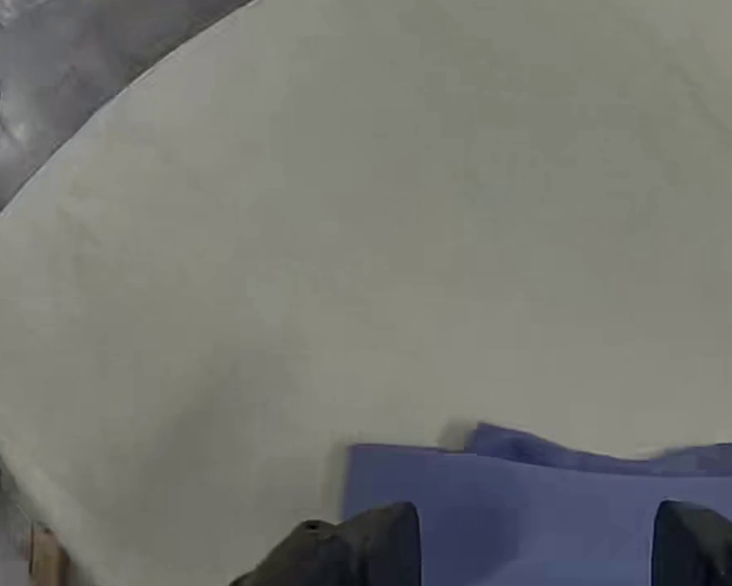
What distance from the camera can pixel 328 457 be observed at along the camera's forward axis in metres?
0.231

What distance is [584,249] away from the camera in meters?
0.271

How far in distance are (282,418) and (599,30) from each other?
448 millimetres

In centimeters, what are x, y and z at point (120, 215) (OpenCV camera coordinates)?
(-18.1, -5.4, 31.8)

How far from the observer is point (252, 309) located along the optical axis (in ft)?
0.896

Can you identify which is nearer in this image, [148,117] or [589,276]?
[589,276]

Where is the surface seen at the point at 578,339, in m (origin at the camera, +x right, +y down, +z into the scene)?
(0.118, 0.027, 0.245)

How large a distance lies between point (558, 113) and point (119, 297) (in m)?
0.340

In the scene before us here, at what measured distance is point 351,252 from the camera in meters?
0.284

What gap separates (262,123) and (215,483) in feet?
0.811

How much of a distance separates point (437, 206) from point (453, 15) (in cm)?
23.9

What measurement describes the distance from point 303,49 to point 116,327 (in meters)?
0.270

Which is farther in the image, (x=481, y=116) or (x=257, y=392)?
(x=481, y=116)

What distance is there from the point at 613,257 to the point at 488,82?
181 mm

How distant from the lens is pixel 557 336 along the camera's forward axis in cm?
24.7

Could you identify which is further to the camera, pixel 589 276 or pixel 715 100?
pixel 715 100

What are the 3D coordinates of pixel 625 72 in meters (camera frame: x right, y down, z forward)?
(0.223, -0.209, 0.352)

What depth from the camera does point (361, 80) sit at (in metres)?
0.359

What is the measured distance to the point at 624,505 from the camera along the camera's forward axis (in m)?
0.193

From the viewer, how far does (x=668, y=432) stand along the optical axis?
213 millimetres

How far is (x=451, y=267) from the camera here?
27.3cm
